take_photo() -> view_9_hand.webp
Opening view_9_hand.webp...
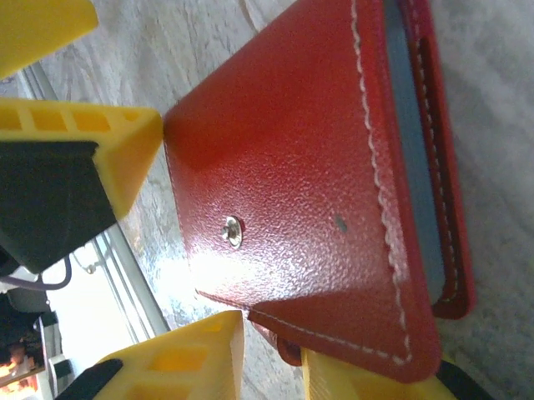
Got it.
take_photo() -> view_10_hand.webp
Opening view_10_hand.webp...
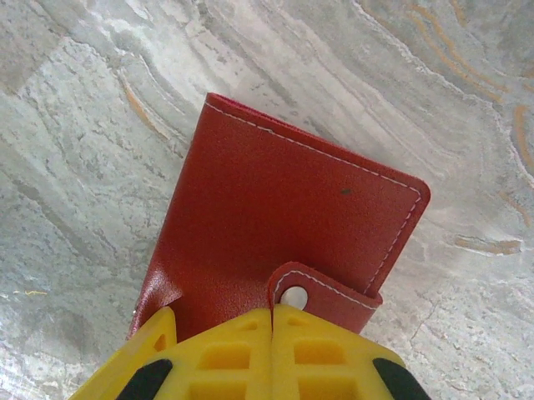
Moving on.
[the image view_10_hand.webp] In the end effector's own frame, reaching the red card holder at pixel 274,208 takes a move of 0.1 cm to the right, 2.5 cm up and 2.4 cm forward.
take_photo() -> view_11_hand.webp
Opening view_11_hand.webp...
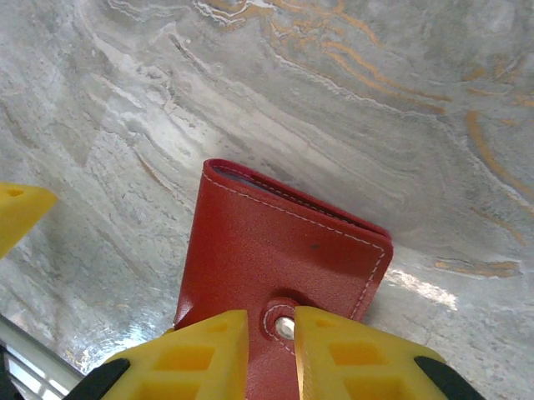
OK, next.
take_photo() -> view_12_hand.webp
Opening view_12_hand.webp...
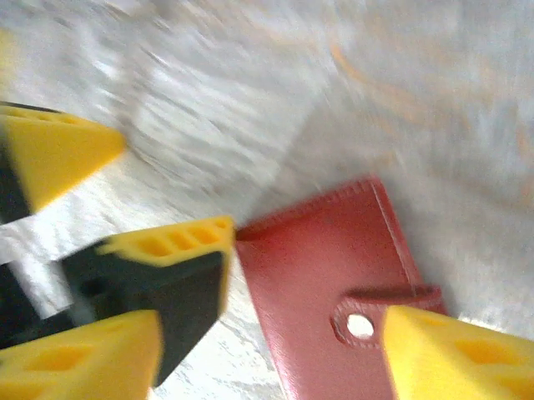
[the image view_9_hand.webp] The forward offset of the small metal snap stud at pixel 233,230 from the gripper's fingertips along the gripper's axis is 1.0 cm.
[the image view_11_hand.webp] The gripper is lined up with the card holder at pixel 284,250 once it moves 0.5 cm to the right and 0.7 cm up.
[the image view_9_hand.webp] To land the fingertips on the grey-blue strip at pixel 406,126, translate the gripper 2.4 cm to the right, 5.9 cm up and 1.0 cm back.
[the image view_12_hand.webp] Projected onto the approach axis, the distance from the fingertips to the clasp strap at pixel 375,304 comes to 2.6 cm.
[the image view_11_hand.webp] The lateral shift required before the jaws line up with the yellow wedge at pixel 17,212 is 12.6 cm to the left.
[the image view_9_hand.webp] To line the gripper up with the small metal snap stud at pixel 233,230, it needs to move 1.1 cm to the left.
